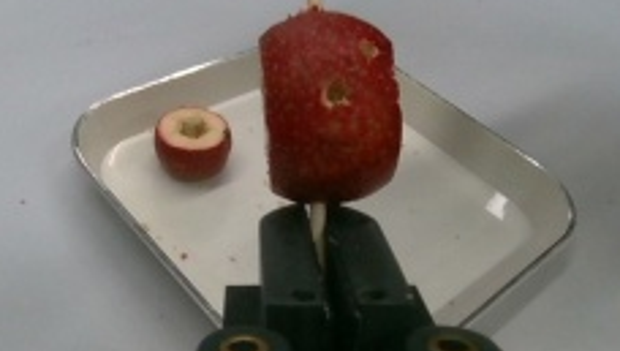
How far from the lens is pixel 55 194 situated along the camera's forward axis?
21.0cm

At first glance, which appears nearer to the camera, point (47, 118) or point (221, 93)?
point (47, 118)

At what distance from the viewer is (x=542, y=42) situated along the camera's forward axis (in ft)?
1.22

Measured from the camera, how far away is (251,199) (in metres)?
0.22

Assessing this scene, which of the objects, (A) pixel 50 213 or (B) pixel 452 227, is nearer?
(A) pixel 50 213

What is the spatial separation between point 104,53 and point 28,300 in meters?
0.14

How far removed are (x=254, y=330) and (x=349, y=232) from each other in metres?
0.02

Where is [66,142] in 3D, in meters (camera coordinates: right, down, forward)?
(-0.098, -0.013, 0.231)

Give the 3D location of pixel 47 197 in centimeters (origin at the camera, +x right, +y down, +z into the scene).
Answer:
(-9.6, 0.8, 20.8)

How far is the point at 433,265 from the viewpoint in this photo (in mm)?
217

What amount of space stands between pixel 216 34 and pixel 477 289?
0.612 ft

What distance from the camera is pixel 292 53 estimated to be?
0.08 m

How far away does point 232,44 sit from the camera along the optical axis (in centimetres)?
30.8

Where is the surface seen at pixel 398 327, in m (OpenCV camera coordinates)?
(0.011, 0.019, 0.073)

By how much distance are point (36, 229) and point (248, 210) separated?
7.5 cm

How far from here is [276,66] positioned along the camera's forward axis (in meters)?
0.08

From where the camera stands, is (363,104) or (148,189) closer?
(363,104)

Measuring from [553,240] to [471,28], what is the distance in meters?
0.18

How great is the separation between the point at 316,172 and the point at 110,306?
0.410 feet

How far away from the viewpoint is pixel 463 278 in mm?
215

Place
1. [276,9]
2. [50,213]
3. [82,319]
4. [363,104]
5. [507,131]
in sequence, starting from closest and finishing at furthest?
[363,104], [82,319], [50,213], [507,131], [276,9]

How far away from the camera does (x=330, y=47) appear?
78 millimetres

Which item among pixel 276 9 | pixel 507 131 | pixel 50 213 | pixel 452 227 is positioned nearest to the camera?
pixel 50 213
